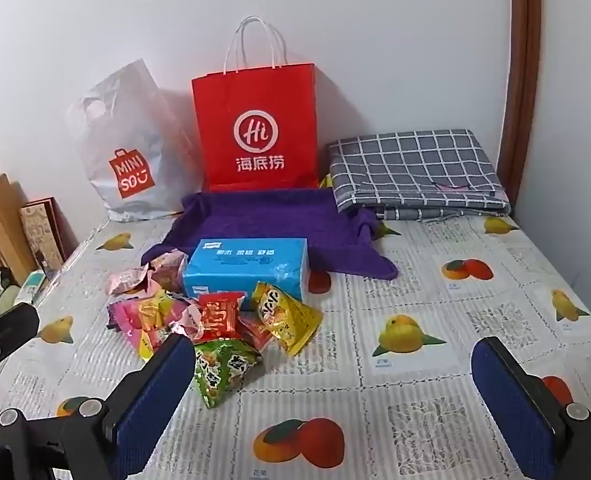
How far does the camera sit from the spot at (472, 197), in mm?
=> about 561 mm
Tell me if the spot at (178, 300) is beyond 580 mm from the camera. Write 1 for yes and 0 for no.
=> 0
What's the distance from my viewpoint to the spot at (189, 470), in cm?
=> about 24.2 cm
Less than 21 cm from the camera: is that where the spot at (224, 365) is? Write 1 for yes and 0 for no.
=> 0
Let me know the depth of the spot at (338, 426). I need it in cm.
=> about 27.6 cm
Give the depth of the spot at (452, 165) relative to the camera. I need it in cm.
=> about 63.5 cm
